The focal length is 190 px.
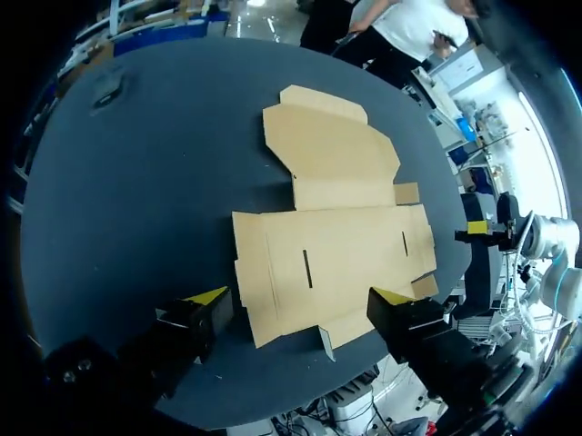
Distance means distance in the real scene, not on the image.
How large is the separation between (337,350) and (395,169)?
1.059ft

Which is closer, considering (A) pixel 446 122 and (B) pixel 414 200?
(B) pixel 414 200

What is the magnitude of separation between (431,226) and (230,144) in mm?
424

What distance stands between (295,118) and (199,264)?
238 mm

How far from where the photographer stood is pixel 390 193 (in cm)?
30.9

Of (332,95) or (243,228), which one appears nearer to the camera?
(243,228)

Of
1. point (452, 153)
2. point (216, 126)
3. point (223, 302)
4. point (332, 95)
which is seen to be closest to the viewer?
point (223, 302)

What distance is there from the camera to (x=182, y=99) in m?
0.194

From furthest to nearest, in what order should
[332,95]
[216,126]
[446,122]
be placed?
[446,122] > [332,95] > [216,126]

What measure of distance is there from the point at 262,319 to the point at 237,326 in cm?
2.9

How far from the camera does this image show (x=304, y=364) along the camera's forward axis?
18.7 centimetres

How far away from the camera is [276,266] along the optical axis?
0.666 feet

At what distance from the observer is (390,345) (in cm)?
7.4

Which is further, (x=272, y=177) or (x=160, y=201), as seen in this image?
(x=272, y=177)

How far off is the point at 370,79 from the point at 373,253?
528mm

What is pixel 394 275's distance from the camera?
274 millimetres

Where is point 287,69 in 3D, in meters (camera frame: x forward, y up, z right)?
(0.291, 0.312, -0.024)

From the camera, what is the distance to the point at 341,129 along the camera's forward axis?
0.973ft

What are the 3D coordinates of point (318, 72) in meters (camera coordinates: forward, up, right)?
(0.329, 0.343, 0.043)

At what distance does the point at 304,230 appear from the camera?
8.89 inches

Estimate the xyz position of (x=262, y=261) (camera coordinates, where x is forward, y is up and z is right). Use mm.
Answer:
(191, -37, -38)

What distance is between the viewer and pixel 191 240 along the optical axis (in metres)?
0.172

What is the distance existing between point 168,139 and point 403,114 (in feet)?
1.944
